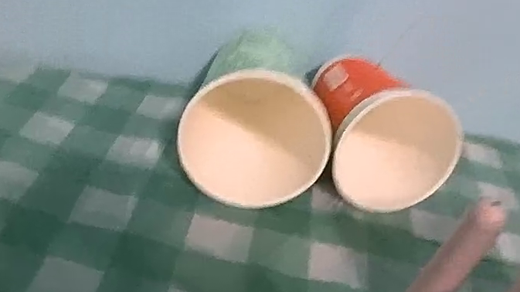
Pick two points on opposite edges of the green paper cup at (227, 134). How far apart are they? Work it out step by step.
Real size ≈ 8.7 cm
Opposite edges: (179, 159), (312, 92)
Size in pixels = √((312 - 179)² + (159 - 92)²) = 149 px
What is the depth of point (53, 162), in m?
0.284
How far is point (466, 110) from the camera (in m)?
0.424
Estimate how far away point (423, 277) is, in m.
0.218
